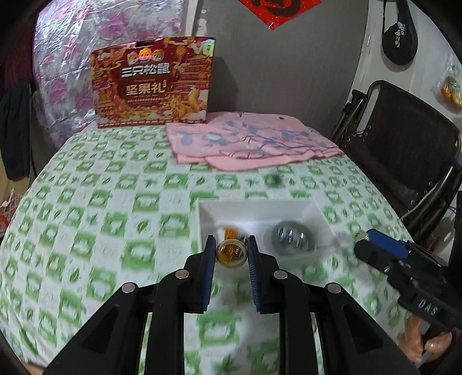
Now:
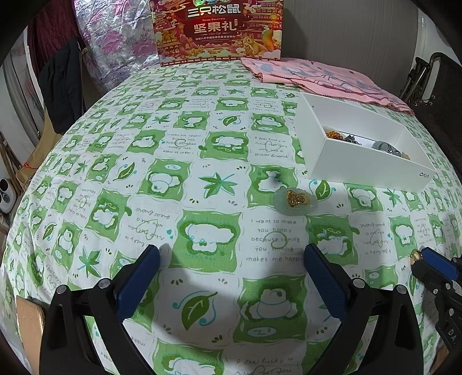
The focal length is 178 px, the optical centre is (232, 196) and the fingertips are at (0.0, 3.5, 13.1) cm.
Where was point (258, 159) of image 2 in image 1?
[162, 268]
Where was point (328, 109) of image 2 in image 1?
[223, 208]
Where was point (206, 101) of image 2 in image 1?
[125, 199]
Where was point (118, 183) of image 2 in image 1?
[71, 285]
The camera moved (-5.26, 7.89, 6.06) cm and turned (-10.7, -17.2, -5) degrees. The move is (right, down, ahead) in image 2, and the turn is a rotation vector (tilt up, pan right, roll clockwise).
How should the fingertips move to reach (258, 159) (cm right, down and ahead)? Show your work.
Same point in image 1: (162, 268)
Lens distortion: too large to triangulate
Depth ≈ 16.1 cm
Right of the camera ≈ 2.4 cm
Down from the camera ≈ -3.5 cm
From the fingertips = (right, down, depth) - fingertips = (2.4, -3.5, 16.1) - (0.0, 3.5, 13.1) = (2.4, -7.0, 3.0) cm
Between the fingers? no
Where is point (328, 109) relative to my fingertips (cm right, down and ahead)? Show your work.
Same point in image 1: (223, 208)
Lens distortion: too large to triangulate
Depth ≈ 17.4 cm
Right of the camera ≈ 11.6 cm
Down from the camera ≈ -10.6 cm
From the fingertips = (right, down, depth) - fingertips = (11.6, -10.6, 17.4) - (0.0, 3.5, 13.1) = (11.6, -14.1, 4.3) cm
Between the fingers? no
